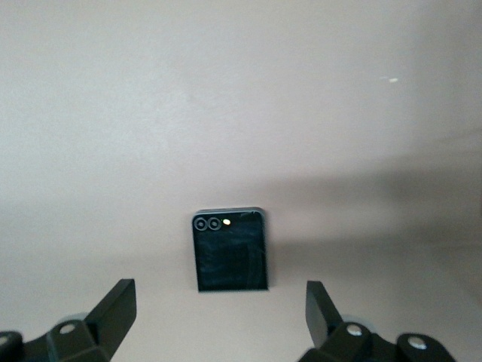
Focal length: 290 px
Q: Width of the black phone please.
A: roughly 2.8 in
